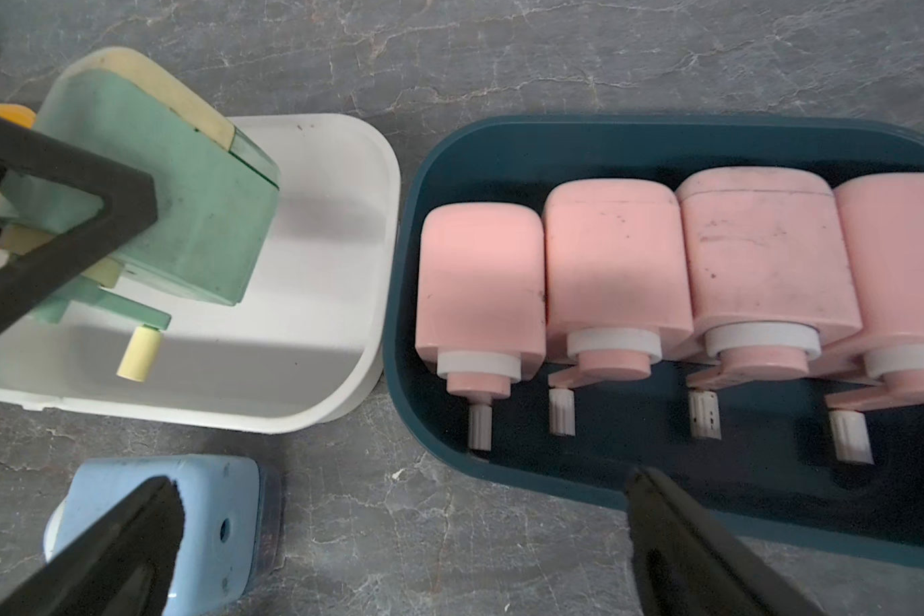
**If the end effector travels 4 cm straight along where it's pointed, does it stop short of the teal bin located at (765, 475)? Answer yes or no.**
yes

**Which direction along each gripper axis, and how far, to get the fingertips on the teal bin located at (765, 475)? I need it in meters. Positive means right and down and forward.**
0.169, 0.092, 0.083

